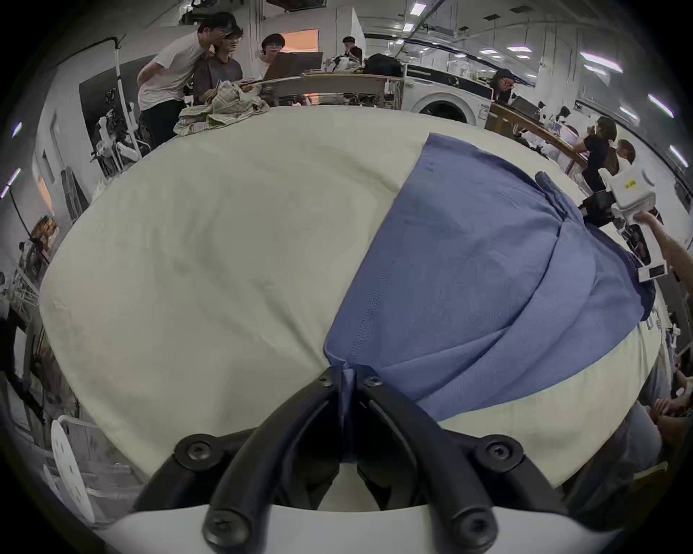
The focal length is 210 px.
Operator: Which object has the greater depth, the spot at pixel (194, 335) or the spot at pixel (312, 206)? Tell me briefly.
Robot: Probably the spot at pixel (312, 206).
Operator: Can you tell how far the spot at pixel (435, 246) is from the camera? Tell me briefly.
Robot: Roughly 6.0 inches.
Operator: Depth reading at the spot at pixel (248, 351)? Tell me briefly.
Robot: 4.5 inches.
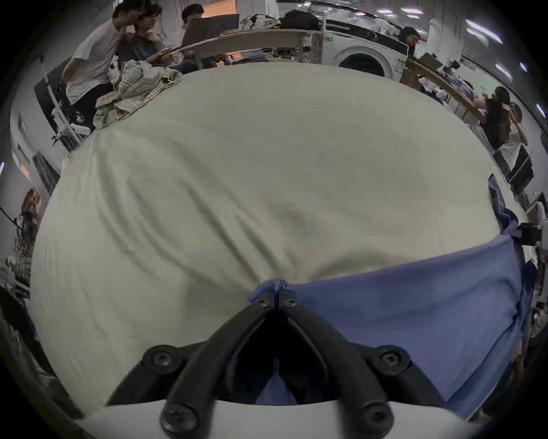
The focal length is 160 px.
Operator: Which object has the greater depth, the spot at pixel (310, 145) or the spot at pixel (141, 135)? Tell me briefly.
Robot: Probably the spot at pixel (141, 135).
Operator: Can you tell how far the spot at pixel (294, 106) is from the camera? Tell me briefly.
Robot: Roughly 7.7 inches.
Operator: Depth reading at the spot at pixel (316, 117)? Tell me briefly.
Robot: 7.1 inches.
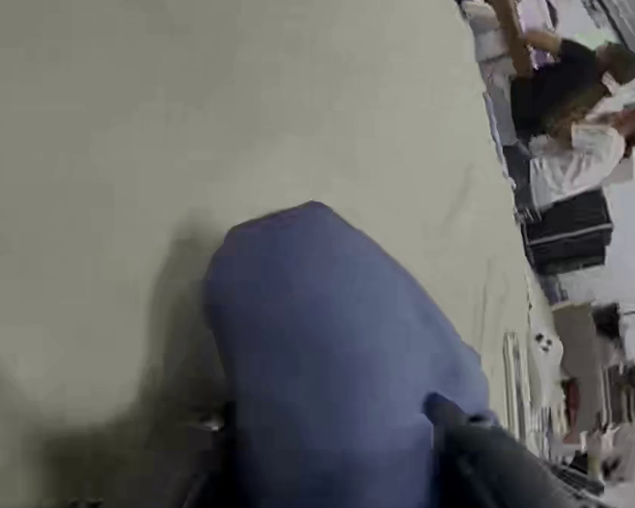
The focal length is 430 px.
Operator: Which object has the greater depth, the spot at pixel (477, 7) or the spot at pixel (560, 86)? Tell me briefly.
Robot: Probably the spot at pixel (477, 7).
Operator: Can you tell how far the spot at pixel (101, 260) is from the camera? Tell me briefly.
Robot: Roughly 3.2 inches.
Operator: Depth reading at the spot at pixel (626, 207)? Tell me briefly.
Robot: 206.1 inches.
